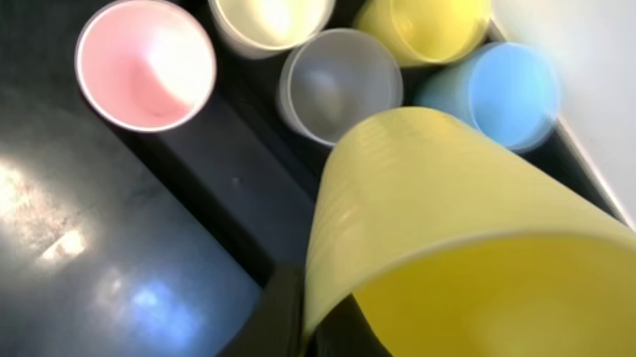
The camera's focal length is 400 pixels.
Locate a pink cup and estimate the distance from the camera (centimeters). column 146, row 62, 23.3 centimeters
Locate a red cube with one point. not in this picture
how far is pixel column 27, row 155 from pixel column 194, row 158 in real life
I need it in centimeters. 11.5
